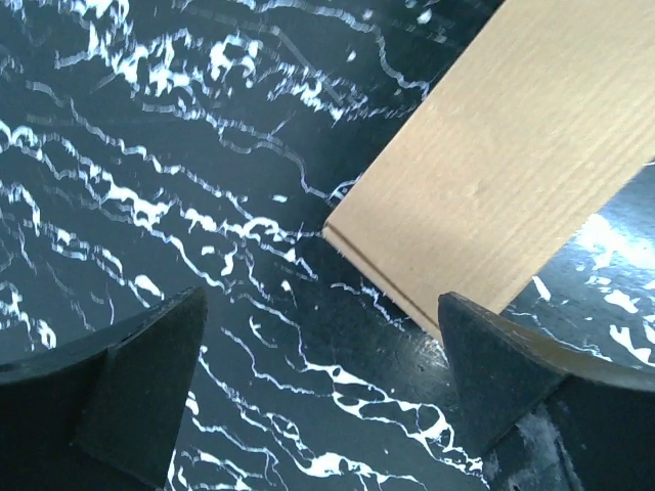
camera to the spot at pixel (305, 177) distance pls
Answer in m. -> About 0.267 metres
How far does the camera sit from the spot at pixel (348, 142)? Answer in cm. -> About 25.6 centimetres
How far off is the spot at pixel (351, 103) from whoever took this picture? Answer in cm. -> About 25.5 centimetres
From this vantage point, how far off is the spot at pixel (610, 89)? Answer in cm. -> About 16.3 centimetres
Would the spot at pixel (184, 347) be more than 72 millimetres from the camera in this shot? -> Yes
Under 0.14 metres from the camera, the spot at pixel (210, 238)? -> No
